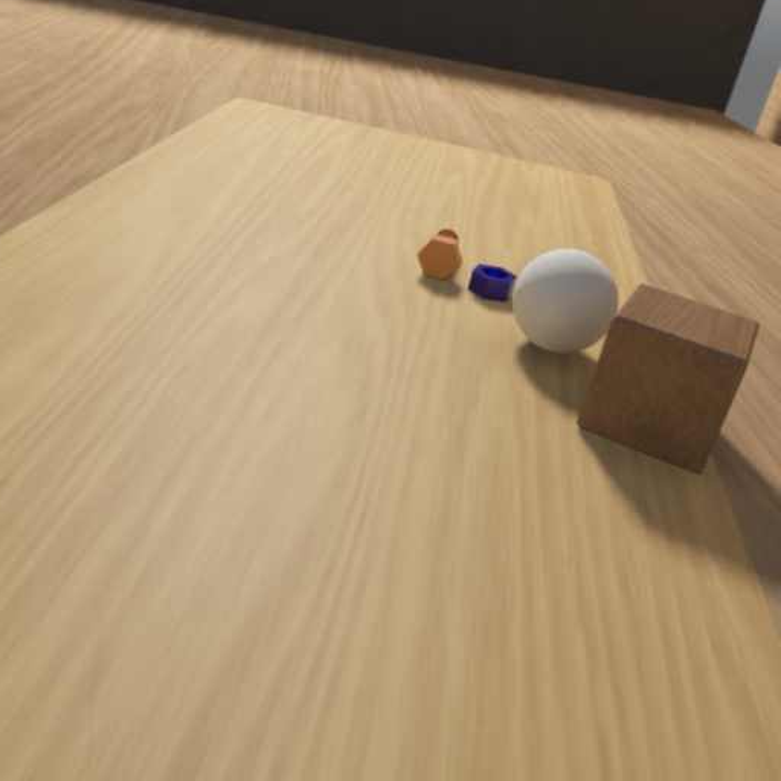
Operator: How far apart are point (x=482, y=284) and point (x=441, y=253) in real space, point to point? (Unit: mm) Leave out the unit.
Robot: 25
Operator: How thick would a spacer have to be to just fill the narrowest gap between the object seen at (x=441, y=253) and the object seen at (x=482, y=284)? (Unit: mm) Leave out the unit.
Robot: 6
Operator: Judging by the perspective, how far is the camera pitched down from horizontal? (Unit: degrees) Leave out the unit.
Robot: 28
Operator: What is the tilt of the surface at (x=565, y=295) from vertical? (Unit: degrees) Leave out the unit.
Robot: 26
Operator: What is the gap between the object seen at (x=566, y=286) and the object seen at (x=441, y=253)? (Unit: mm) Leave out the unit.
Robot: 45
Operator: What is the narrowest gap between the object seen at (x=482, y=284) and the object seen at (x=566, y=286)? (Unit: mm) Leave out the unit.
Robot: 24
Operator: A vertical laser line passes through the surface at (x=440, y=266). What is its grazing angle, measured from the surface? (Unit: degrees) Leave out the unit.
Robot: 0
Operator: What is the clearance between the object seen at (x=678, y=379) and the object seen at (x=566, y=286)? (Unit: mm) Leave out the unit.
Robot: 11
